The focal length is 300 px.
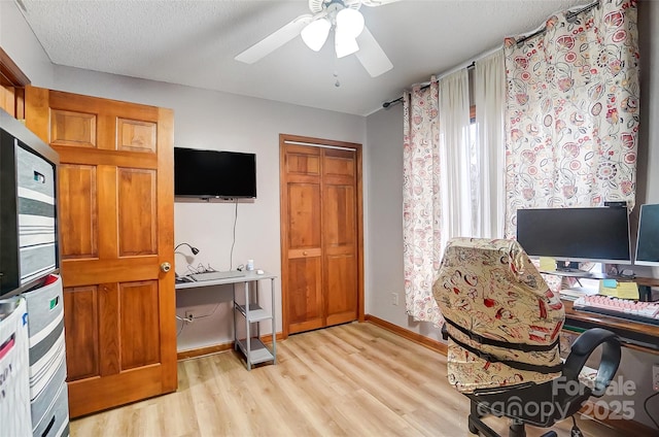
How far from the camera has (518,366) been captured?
4.12 feet

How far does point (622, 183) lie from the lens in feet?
5.56

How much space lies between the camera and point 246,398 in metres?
2.21

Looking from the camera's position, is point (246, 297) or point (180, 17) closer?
point (180, 17)

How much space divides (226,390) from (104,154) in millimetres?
1957

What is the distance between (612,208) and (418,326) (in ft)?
6.58

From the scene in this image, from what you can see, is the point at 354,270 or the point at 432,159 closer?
the point at 432,159

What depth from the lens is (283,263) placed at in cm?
335

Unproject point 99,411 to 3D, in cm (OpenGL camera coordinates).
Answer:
(-160, -134, -207)

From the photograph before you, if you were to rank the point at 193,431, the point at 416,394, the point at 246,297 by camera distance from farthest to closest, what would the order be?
the point at 246,297 > the point at 416,394 > the point at 193,431

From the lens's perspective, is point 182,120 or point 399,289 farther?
point 399,289

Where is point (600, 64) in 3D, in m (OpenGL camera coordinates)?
(1.60, 0.91, -1.76)

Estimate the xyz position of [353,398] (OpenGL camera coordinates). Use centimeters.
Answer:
(18, -132, -219)

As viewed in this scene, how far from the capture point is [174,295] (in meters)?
2.30

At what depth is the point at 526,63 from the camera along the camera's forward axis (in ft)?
6.96

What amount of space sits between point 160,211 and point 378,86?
230 cm

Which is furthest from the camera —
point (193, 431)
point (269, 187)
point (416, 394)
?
point (269, 187)

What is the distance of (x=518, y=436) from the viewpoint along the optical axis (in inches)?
56.2

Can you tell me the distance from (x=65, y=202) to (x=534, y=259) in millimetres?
3156

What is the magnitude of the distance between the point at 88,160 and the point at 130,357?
56.1 inches

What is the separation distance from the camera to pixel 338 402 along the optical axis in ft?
7.03

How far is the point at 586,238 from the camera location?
1.78m

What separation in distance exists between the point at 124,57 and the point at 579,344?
3.41 meters
